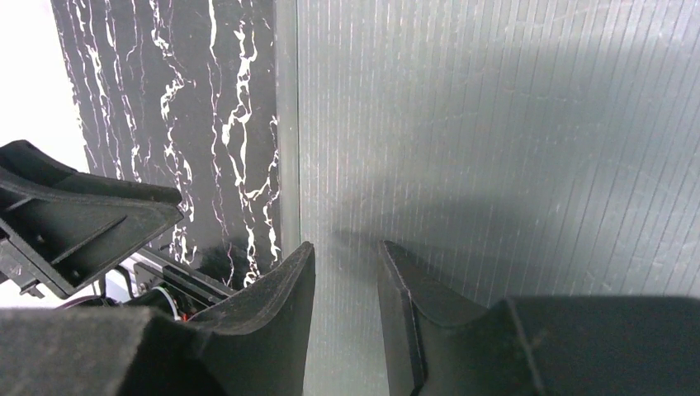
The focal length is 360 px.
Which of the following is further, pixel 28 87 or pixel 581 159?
pixel 28 87

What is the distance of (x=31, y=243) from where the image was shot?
0.211 metres

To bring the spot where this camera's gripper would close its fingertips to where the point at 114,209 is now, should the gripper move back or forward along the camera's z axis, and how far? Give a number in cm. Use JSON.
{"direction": "forward", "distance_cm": 8.8}

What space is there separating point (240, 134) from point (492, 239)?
27.7 cm

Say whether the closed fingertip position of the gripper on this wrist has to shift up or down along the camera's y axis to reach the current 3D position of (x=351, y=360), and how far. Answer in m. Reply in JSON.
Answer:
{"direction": "down", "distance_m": 0.065}

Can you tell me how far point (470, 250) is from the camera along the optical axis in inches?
5.36

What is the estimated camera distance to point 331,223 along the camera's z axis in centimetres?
17.5

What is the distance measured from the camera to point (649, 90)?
0.095m

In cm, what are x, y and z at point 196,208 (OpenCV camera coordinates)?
(-18.1, 0.8, 42.1)

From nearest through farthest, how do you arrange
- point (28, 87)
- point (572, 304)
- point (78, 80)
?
point (572, 304) → point (78, 80) → point (28, 87)

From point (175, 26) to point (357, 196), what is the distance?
315 millimetres

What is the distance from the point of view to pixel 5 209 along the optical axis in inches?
8.04

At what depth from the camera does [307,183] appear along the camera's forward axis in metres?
0.178

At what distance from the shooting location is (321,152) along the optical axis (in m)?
0.167

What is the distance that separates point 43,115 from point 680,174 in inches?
30.70

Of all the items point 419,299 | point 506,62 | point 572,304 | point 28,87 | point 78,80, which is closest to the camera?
point 572,304

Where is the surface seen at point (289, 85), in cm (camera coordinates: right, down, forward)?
(-2.9, -5.5, 16.8)

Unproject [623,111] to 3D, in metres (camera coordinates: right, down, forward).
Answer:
(0.077, -0.025, 0.100)

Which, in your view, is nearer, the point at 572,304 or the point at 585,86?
the point at 572,304

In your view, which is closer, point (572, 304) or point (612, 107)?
point (572, 304)

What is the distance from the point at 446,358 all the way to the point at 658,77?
0.094m

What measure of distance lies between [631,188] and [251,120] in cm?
29.4

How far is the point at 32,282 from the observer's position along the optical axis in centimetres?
22.0

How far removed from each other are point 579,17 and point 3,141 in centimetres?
75.1

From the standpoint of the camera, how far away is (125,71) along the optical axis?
43.0cm

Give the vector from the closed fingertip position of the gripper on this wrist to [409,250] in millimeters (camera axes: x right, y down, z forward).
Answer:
(27, 2, 3)

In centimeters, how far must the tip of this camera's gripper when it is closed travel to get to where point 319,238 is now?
3.5
